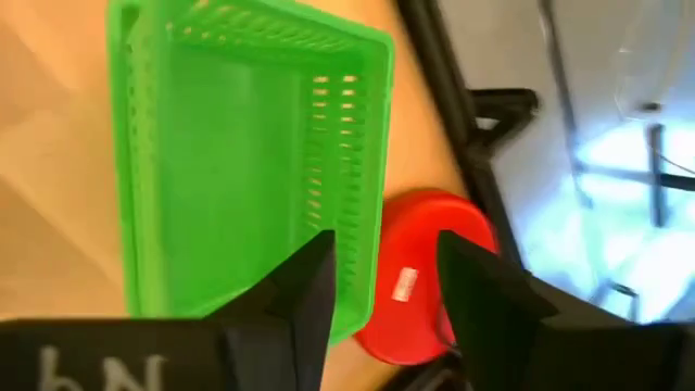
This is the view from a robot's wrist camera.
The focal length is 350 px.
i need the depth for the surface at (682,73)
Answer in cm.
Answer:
218.4 centimetres
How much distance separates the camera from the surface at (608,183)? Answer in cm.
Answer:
214.4 centimetres
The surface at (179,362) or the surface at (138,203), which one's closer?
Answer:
The surface at (179,362)
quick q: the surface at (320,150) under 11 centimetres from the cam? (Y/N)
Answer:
N
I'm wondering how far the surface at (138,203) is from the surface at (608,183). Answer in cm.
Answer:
263.0 centimetres
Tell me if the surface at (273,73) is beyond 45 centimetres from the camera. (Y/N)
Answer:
N
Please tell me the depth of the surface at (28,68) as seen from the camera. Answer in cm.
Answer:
16.3 centimetres
